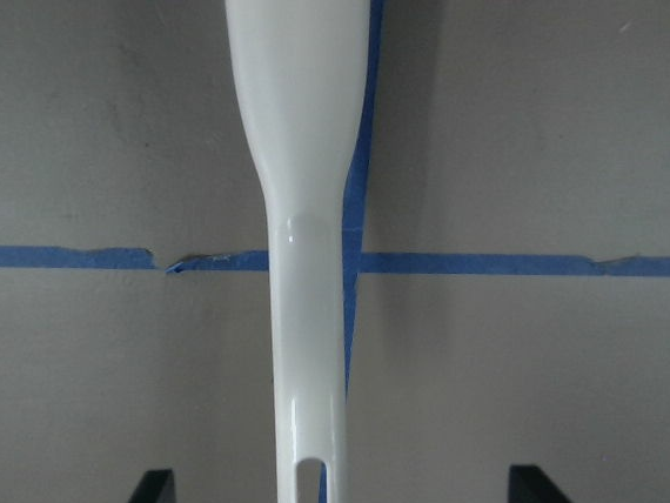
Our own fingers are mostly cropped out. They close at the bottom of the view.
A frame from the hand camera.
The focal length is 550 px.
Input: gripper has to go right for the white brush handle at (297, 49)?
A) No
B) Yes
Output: A) No
